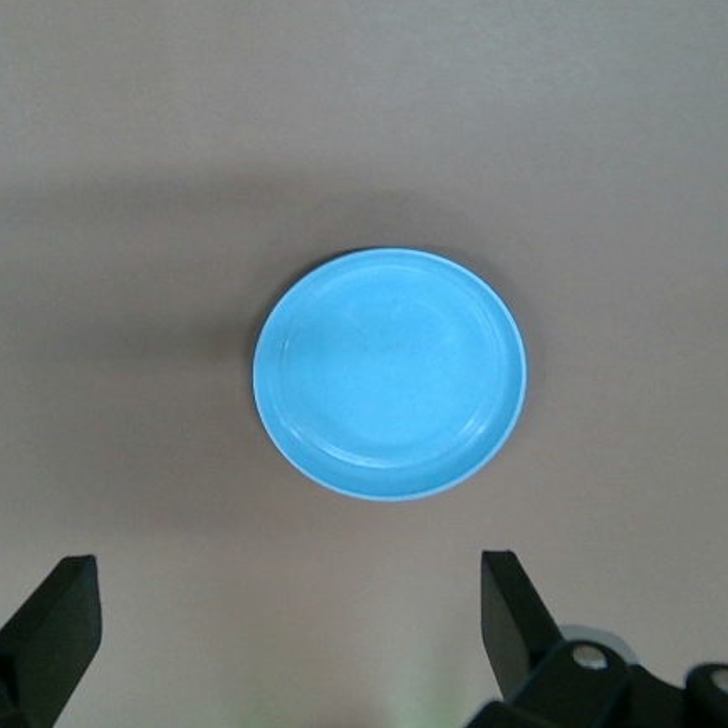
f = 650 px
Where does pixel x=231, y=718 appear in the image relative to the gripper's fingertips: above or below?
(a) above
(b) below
(b)
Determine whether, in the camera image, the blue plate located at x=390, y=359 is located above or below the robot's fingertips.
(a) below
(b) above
(b)
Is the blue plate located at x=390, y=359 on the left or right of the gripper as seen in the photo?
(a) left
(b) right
(b)
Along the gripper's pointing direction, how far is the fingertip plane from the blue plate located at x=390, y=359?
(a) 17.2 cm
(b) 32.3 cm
(b)
